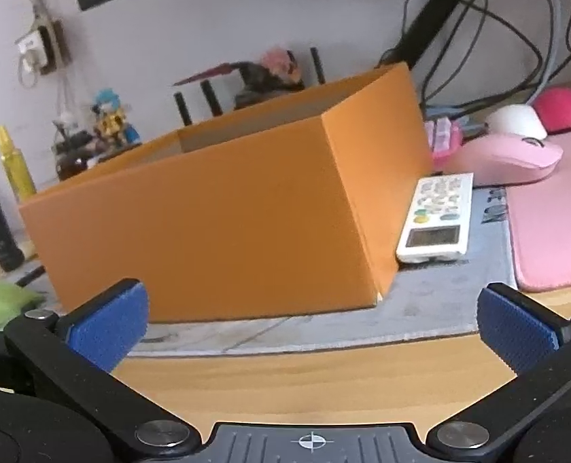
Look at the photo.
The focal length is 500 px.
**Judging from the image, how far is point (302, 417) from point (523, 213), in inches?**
~8.5 inches

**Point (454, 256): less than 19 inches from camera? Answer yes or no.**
Yes

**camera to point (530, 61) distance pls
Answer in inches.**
It's 27.5 inches away.

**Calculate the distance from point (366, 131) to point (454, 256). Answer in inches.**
Best guess: 3.8 inches.

